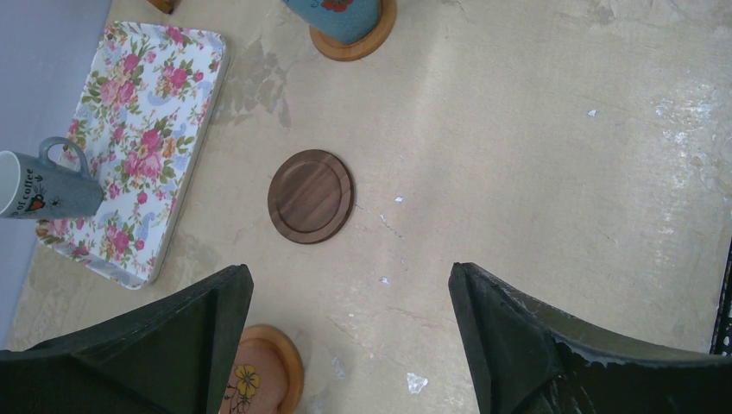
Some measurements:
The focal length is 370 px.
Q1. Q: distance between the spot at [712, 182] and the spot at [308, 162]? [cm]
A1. Close to 31.3 cm.

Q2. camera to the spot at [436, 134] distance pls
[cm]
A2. Maybe 32.3 cm.

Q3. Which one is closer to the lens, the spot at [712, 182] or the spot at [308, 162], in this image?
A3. That would be the spot at [712, 182].

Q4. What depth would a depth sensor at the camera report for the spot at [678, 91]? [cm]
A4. I'd estimate 26.6 cm.

